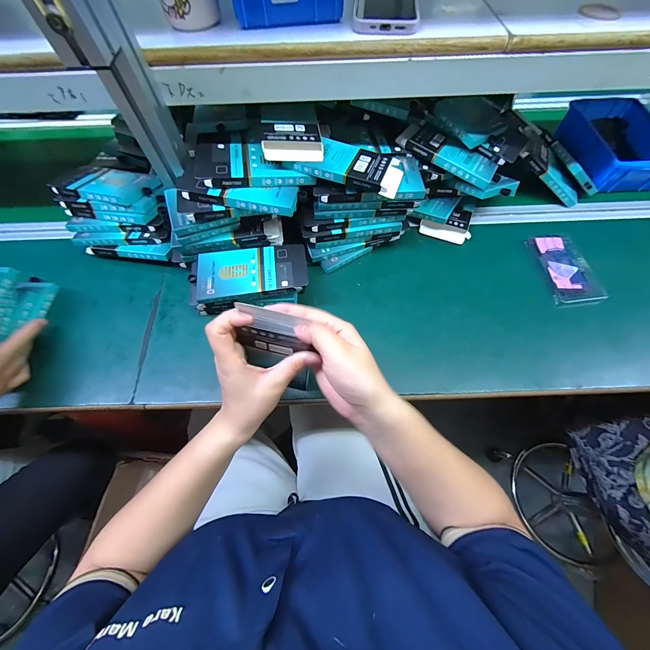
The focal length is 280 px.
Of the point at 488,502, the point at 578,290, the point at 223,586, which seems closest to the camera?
the point at 223,586

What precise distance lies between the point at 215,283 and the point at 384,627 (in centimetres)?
37.0

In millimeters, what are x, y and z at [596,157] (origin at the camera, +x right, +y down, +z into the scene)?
(476, -294, 494)

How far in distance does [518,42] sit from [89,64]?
1.434 feet

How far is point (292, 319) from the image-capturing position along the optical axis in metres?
0.267

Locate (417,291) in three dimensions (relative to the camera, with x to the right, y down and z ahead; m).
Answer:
(0.143, -0.052, 0.437)

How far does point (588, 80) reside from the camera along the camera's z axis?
1.176 feet

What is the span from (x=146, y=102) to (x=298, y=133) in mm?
173

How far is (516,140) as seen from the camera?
1.425 feet

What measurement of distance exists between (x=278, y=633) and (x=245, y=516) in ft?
0.487

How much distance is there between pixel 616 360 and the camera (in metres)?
0.380

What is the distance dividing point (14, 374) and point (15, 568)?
1.689 feet

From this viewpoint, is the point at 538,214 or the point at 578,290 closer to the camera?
the point at 578,290

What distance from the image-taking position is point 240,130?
0.417 meters

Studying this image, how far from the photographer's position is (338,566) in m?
0.214

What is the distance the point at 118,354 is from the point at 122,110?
30.2 centimetres

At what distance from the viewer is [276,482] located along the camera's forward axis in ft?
1.782

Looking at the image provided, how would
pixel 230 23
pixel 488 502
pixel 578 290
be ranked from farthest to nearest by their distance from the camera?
pixel 578 290 → pixel 230 23 → pixel 488 502

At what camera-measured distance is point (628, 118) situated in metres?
0.546

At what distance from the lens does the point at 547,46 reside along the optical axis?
31.2 centimetres

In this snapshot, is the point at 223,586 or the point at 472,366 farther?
the point at 472,366

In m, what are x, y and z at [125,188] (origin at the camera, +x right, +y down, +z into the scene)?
(-0.296, -0.202, 0.418)
